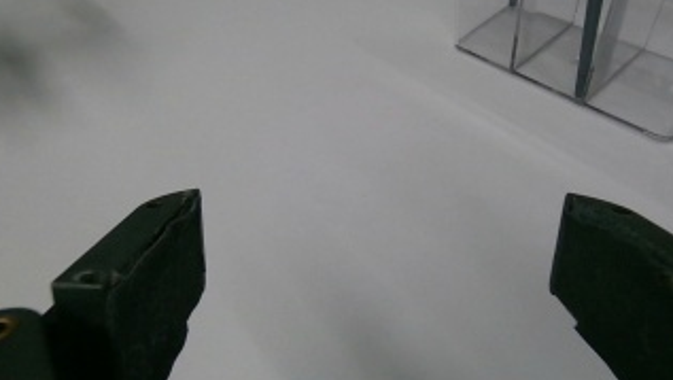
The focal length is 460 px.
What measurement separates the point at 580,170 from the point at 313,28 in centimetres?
19.4

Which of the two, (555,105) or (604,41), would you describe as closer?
(604,41)

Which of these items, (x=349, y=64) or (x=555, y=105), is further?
(x=349, y=64)

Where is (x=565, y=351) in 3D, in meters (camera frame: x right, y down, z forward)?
(0.078, 0.055, 0.158)

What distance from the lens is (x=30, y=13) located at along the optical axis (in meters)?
0.409

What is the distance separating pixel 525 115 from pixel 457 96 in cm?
3.6

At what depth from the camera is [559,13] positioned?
206mm

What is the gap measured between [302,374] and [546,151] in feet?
0.477

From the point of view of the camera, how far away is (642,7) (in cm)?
17.8

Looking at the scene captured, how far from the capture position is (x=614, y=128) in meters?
0.215

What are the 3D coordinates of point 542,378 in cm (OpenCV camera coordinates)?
(6.8, 6.2, 15.4)

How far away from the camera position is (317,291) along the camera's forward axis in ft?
0.615

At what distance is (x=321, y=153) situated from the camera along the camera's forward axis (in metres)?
0.236

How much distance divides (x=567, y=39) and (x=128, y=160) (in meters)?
0.236

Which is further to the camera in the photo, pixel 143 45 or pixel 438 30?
pixel 143 45

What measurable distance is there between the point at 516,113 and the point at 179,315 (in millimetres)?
199

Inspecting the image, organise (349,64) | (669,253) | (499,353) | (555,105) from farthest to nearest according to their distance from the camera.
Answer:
(349,64)
(555,105)
(499,353)
(669,253)

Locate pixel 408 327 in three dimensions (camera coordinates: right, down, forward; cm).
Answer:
(2.7, 5.1, 17.2)

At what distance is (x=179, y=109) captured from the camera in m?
0.281

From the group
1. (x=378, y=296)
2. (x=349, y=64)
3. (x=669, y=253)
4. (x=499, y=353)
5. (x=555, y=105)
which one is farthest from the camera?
(x=349, y=64)

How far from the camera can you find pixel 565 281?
9.3 centimetres

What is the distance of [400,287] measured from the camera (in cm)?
18.3

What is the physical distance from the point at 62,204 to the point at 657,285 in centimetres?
26.3
